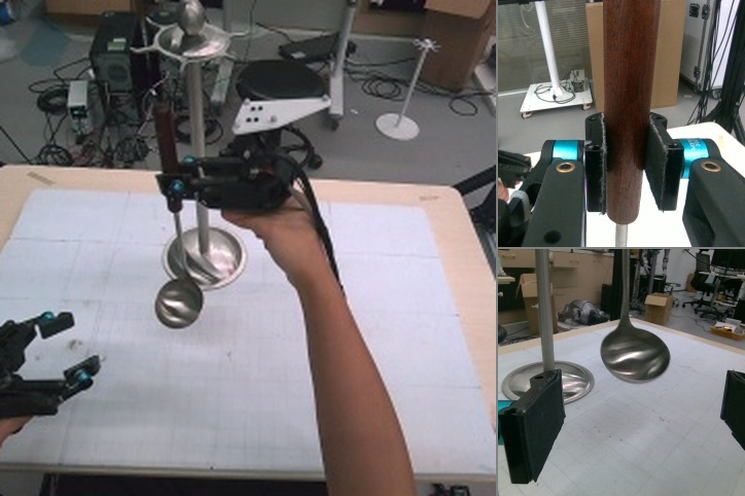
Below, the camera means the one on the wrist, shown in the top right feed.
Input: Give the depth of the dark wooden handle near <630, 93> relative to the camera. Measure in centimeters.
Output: That's 8 cm.
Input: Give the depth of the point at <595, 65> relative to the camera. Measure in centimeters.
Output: That's 192 cm.
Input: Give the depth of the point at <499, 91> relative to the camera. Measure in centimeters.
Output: That's 267 cm.
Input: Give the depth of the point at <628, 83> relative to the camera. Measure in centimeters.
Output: That's 8 cm.
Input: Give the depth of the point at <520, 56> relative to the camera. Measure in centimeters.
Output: That's 252 cm.
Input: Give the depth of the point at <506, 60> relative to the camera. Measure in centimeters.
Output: That's 251 cm.
